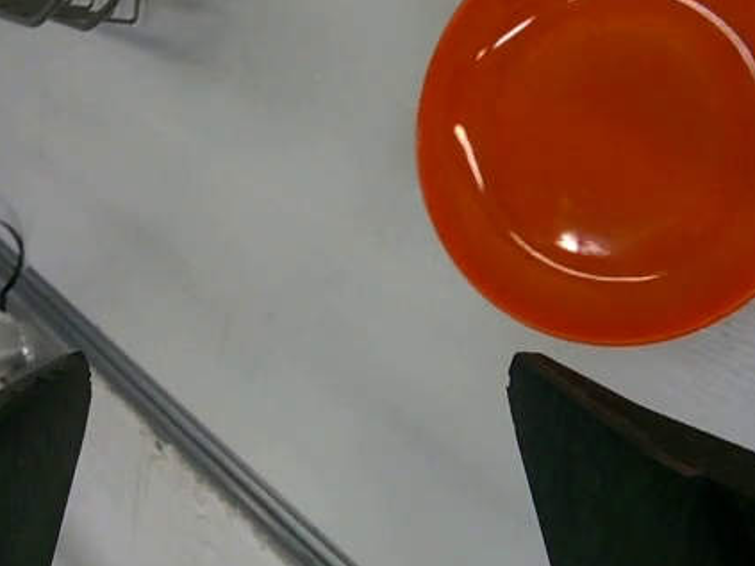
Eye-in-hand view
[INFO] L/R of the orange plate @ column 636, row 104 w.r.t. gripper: right
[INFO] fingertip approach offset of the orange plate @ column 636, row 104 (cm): 13.7
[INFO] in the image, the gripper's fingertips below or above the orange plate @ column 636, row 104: below
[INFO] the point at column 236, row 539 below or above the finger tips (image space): below
